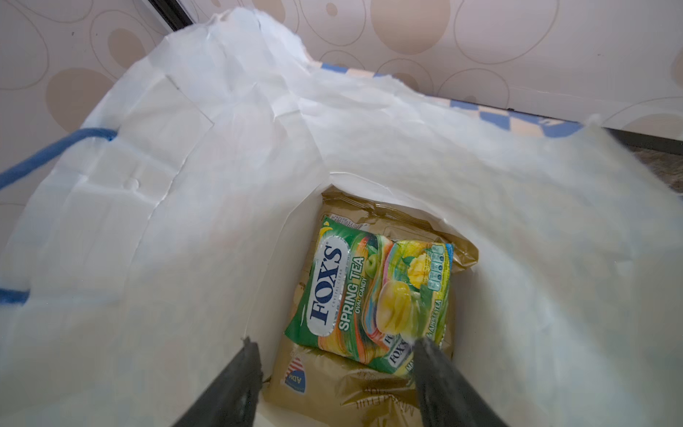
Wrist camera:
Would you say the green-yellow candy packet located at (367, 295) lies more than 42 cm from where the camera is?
no

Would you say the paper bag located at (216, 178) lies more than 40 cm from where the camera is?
no

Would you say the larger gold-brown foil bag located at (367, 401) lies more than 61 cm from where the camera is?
no

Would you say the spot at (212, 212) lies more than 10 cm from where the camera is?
yes

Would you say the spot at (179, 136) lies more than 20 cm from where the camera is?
no

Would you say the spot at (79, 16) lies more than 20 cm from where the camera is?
yes

